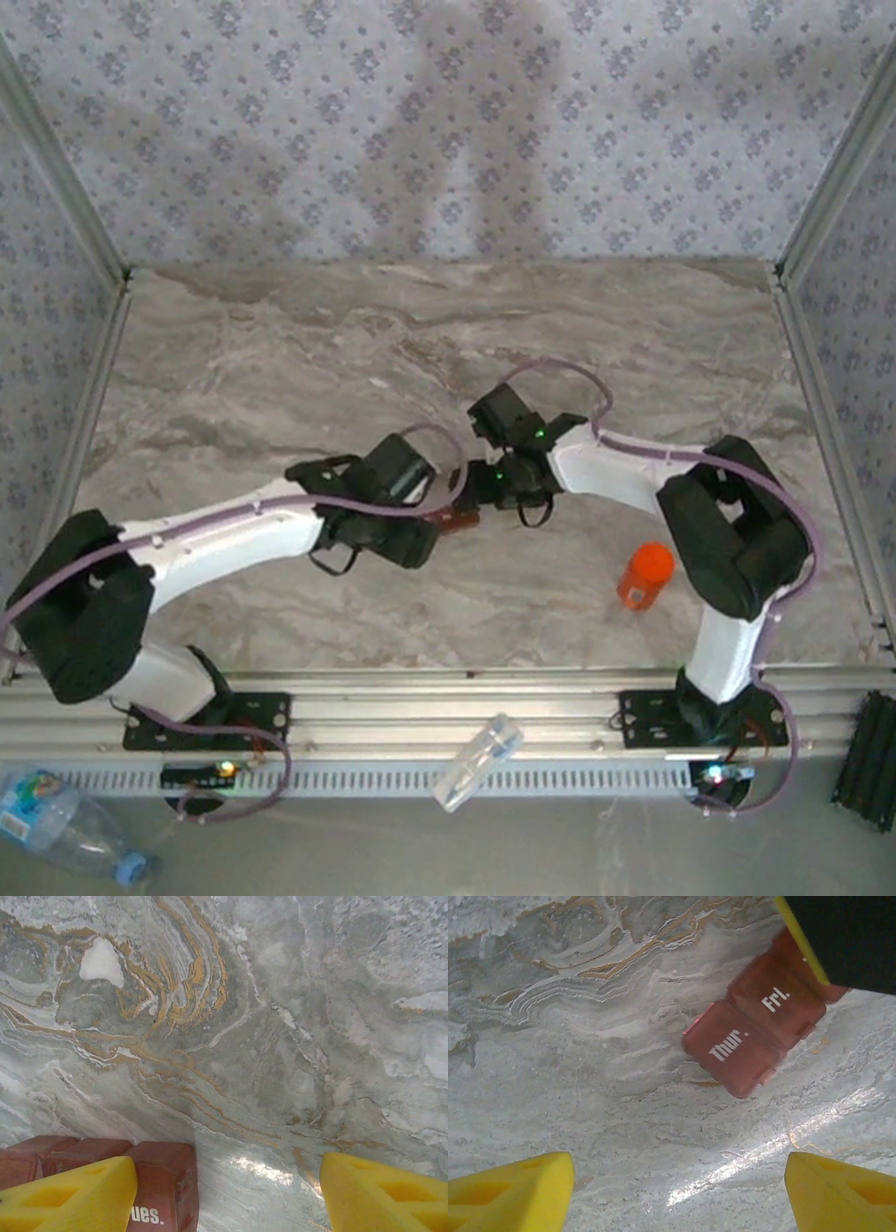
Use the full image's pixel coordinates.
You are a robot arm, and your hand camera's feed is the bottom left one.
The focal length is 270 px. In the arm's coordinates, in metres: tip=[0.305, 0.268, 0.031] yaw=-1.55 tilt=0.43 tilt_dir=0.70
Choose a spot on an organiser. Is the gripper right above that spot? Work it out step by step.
Organiser: at (165, 1176)
Going straight down, the gripper lands at: (238, 1150)
Gap right in the image ≈ -0.020 m
Gap up in the image ≈ -0.002 m
Image right, in the arm's axes = (cos(yaw), sin(yaw)) = (cos(-1.55), sin(-1.55)) = (0.021, -1.000)
Image up, in the arm's axes = (-sin(yaw), cos(yaw)) = (1.000, 0.021)
Move = gap right * image right + gap up * image up = -0.020 * (0.021, -1.000) + (-0.002) * (1.000, 0.021) = (-0.002, 0.020) m
Goal = tip + move = (0.305, 0.268) + (-0.002, 0.020) = (0.303, 0.288) m
Length of the move = sqrt((-0.002)^2 + 0.020^2) = 0.02010 m
Lined up (within 0.02 m)? 0.02010 >= 0.02, so no
